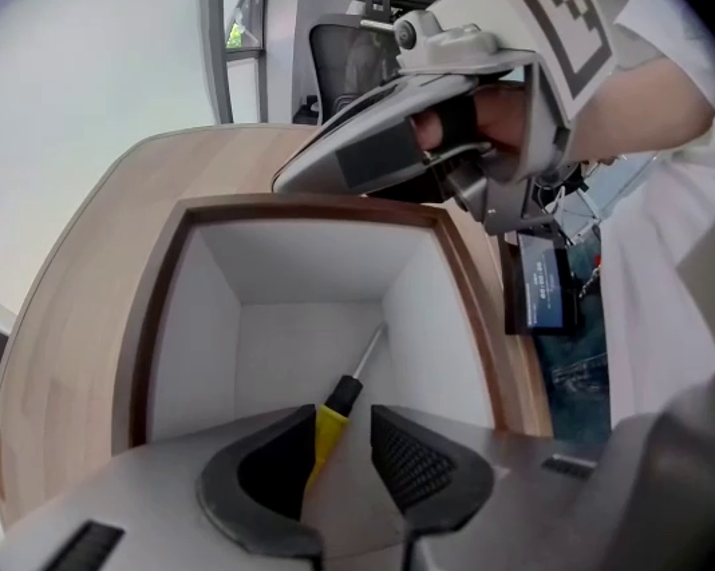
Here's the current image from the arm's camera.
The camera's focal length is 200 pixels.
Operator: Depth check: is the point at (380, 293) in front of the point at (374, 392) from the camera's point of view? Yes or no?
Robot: no
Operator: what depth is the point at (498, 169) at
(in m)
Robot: 0.11
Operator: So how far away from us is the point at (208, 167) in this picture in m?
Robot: 0.24
